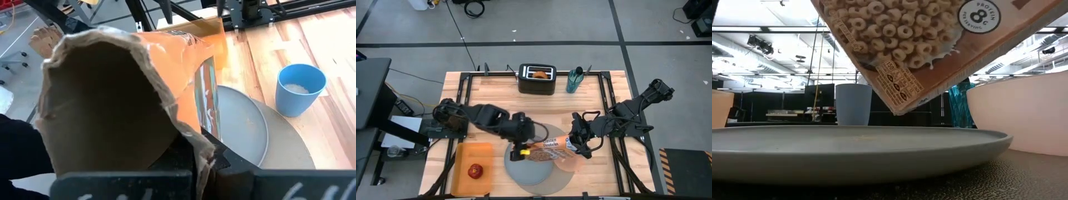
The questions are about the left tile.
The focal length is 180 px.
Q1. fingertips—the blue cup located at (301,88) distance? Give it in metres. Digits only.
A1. 0.382

